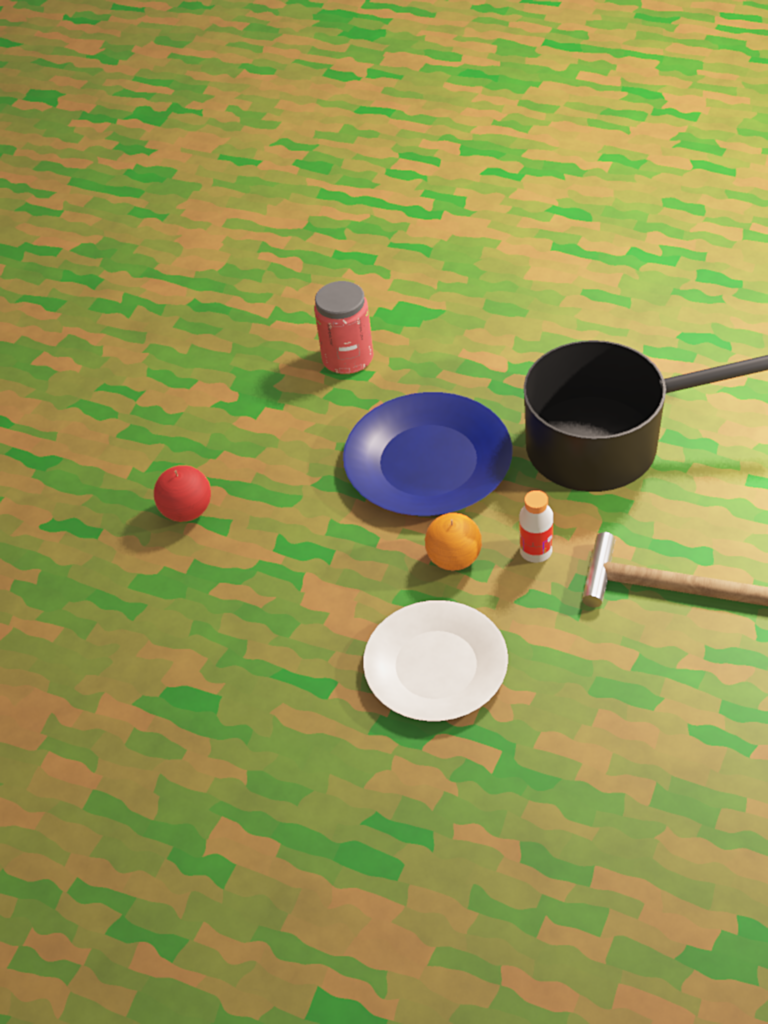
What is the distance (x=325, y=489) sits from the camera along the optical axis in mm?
1932

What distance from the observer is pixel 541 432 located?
1.846m

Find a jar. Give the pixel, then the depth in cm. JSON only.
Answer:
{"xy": [343, 327], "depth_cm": 200.9}

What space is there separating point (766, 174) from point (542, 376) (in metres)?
0.723

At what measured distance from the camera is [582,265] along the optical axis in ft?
7.273

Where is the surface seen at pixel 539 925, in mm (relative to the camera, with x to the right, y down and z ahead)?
(175, 465, 1475)

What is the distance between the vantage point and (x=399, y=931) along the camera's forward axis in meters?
1.484

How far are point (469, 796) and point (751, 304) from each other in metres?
0.993

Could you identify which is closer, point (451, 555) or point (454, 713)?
point (454, 713)

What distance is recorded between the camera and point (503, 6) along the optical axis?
9.168ft

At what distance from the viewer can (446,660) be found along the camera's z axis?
1713mm

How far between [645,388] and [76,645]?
0.894 metres

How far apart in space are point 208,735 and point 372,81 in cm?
152.2

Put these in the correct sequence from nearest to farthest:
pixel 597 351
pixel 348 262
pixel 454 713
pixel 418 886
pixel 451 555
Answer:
pixel 418 886
pixel 454 713
pixel 451 555
pixel 597 351
pixel 348 262

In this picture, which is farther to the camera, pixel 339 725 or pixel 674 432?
pixel 674 432

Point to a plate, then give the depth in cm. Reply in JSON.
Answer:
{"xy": [435, 660], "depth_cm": 171.5}

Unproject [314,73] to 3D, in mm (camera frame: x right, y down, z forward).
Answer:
(-142, -898, 2682)

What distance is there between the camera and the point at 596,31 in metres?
2.698

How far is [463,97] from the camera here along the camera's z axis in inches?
101.56
